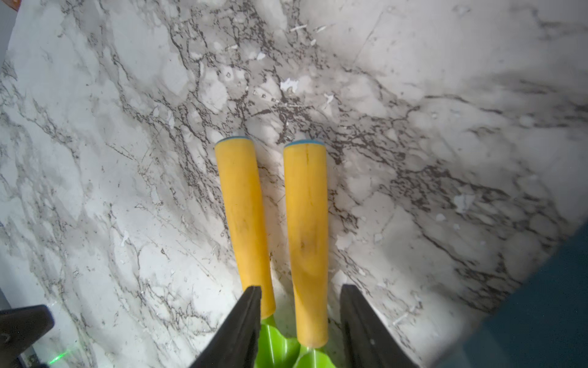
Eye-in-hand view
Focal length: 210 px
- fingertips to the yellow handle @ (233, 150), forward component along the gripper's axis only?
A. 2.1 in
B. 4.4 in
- A.
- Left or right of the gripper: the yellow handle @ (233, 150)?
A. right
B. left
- B.
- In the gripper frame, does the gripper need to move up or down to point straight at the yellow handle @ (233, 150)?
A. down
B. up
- B.
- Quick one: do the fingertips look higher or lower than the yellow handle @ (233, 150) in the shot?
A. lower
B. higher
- A.
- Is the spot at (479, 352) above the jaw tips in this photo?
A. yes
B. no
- B.
